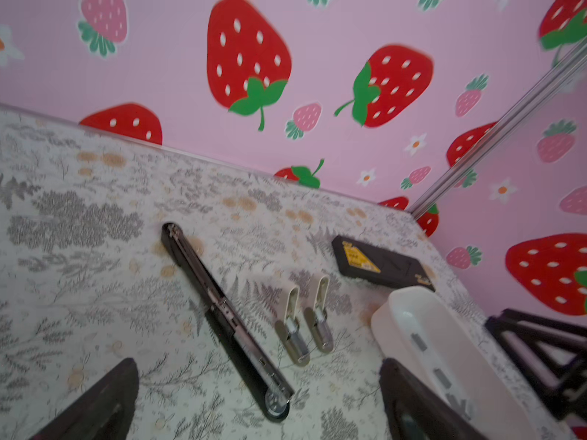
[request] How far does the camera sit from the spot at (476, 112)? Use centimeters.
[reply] ~73.9 cm.
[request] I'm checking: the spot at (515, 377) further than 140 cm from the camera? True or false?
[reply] False.
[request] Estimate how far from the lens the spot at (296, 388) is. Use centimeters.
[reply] ~32.1 cm.
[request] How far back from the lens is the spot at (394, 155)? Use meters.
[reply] ~0.760 m.
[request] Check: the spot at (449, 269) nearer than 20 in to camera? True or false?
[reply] False.
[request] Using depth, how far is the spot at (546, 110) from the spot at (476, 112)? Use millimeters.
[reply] ~150 mm.
